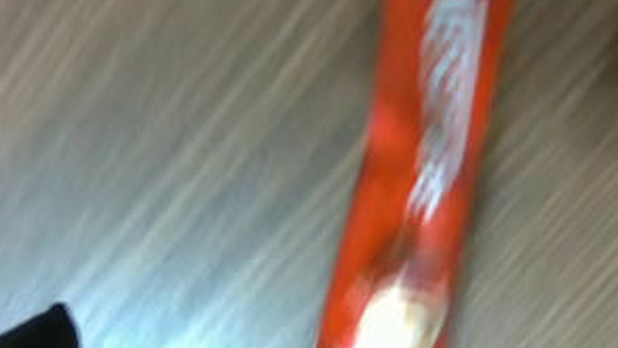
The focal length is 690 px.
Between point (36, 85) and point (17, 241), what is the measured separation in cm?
3.8

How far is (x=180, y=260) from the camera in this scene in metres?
0.17

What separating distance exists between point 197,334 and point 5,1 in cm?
8.9

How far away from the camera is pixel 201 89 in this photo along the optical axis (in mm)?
155

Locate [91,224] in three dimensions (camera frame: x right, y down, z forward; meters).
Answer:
(-0.050, 0.011, 0.170)

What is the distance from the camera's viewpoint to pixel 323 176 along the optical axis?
0.15m

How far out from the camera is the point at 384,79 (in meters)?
0.14

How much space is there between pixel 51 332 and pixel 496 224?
87 mm

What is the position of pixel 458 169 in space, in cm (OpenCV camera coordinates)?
(3.1, -0.1, 13.7)

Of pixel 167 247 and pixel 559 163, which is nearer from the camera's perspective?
pixel 559 163

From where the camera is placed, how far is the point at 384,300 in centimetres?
14.6

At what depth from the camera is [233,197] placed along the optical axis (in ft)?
0.52

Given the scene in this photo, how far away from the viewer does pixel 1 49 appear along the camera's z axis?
0.17 m

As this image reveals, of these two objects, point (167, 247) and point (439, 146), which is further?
point (167, 247)

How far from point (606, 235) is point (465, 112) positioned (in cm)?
4.0

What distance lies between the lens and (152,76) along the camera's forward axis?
15.8cm

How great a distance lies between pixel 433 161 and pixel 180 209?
0.06 meters

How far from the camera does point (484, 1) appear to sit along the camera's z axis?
127 millimetres

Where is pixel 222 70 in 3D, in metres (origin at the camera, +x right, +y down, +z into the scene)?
(-0.019, -0.023, 0.153)

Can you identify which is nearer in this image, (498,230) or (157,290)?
(498,230)

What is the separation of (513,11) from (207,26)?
66mm
